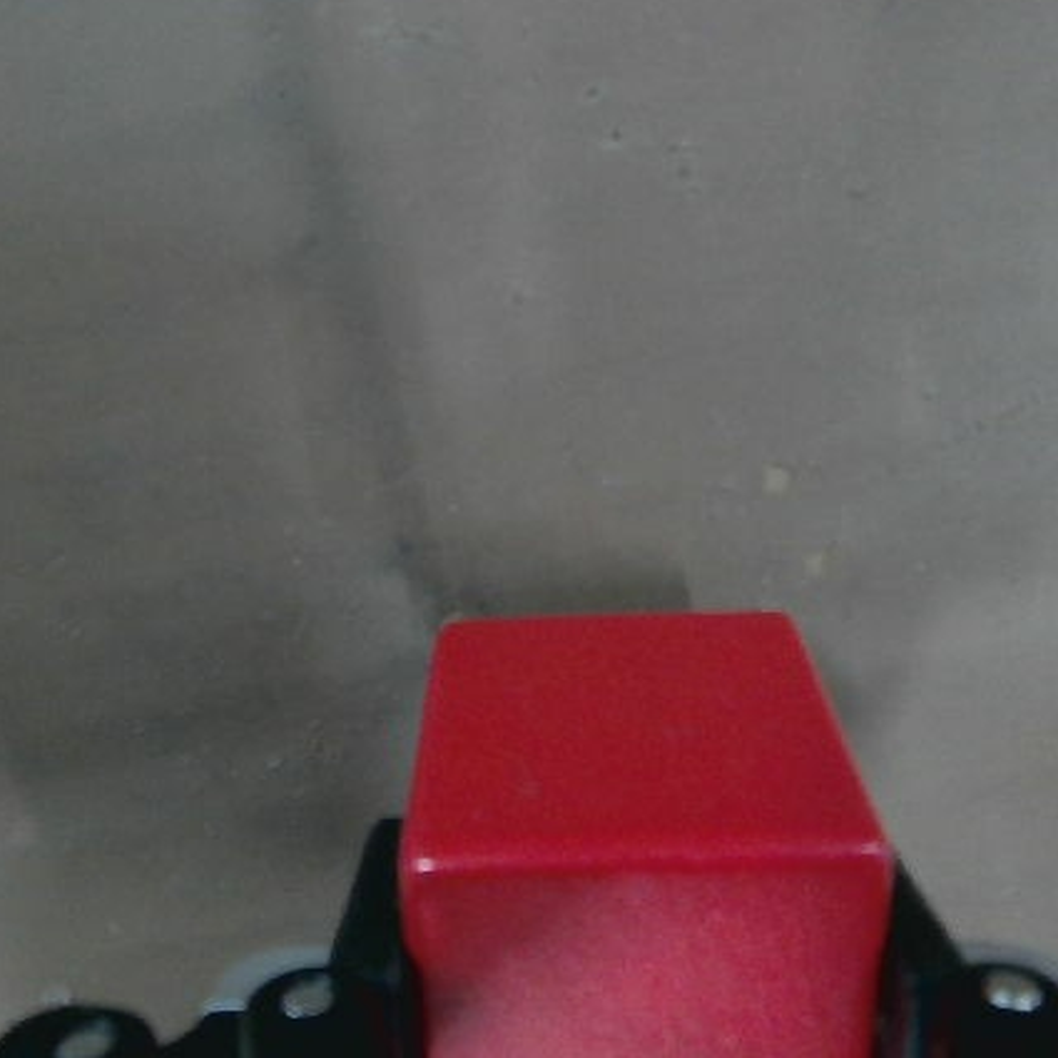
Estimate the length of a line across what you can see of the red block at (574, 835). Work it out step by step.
Physical size ≈ 4.9 cm
Opposite edges: (404, 835), (882, 835)
Apparent size = 882 − 404 = 478 px
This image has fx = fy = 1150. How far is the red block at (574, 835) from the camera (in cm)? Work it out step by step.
Depth = focal length × physical size / apparent size = 1150 × 4.9 / 478 = 11.8 cm
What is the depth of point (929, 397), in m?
0.163
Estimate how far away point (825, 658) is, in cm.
17.5
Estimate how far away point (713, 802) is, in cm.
12.1
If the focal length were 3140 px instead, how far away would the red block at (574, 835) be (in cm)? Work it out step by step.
Depth = focal length × physical size / apparent size = 3140 × 4.9 / 478 = 32.2 cm
